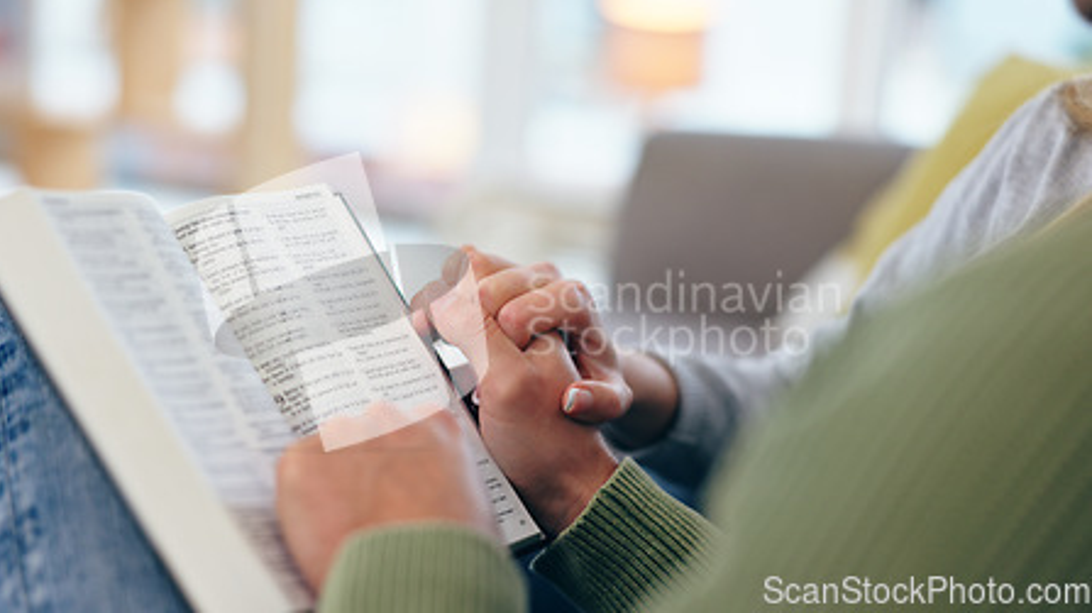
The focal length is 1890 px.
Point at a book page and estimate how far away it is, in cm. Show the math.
Pixel: (179, 357)
Opposite edges: (91, 196), (306, 602)
Span in pixels = √((306 − 91)² + (602 − 196)²) = 459 px
True span ≈ 18.0 cm
Depth = focal length × true span / span in pixels = 1890 × 18.0 / 459 = 74.1 cm
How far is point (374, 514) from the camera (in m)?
0.701
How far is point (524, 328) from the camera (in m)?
0.856
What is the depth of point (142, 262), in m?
0.751
